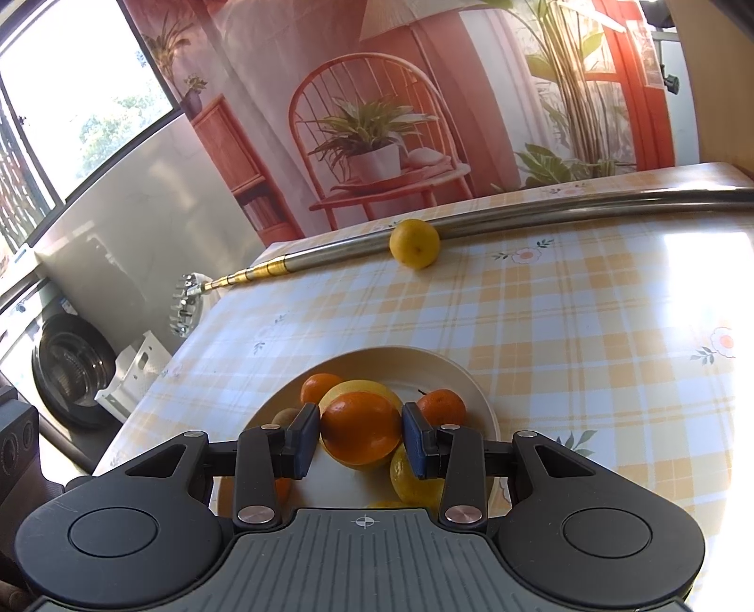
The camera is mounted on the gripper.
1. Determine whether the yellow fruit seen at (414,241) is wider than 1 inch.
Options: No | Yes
Yes
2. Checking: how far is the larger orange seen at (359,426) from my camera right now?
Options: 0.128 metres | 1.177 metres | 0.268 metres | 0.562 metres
0.128 metres
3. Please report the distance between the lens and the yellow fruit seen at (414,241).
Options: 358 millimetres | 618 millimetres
358 millimetres
